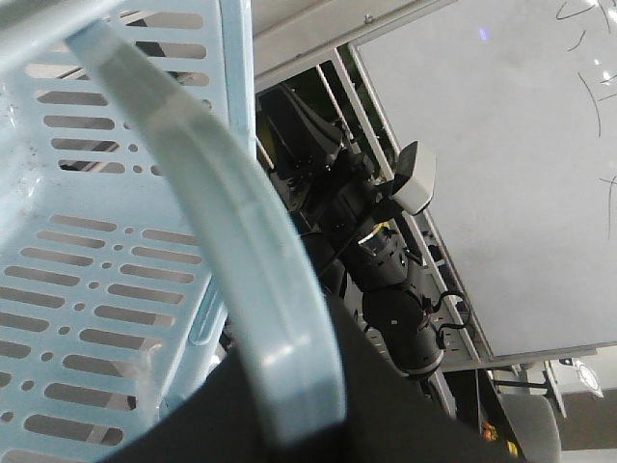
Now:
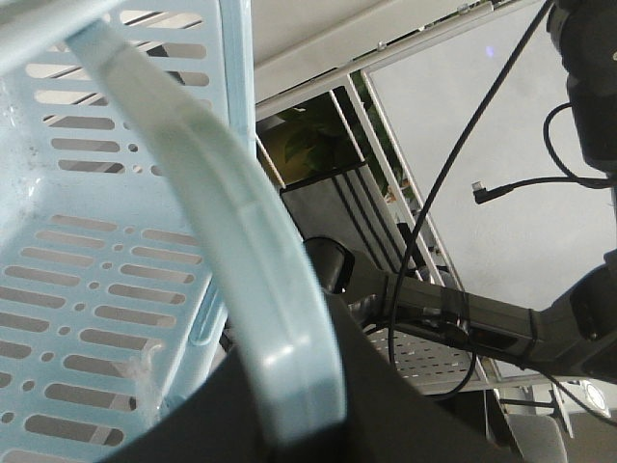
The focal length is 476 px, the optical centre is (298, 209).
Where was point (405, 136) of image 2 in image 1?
[395, 113]
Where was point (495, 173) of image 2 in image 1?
[485, 148]
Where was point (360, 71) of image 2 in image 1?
[347, 45]
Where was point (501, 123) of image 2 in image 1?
[492, 98]
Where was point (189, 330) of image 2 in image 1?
moved
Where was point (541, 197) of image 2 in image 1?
[532, 173]
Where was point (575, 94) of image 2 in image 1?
moved
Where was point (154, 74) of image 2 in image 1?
moved
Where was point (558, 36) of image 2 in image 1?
moved
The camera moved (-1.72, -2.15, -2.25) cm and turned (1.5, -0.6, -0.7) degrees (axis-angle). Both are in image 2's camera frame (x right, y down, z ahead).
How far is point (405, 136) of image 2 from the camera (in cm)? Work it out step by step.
Match in image 1: (395, 113)
Lens distortion: small
Corrected for the turn = (395, 113) rotated by (-1.5, 0.6, 0.7) degrees = (401, 127)
Disparity in y = 127 - 136 = -9 px, too small to triangulate
Depth by eye ~ 122.8 cm
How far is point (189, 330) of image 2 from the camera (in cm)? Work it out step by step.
Match in image 1: it moved, so can't triangulate
Depth by eye ~ 26.5 cm
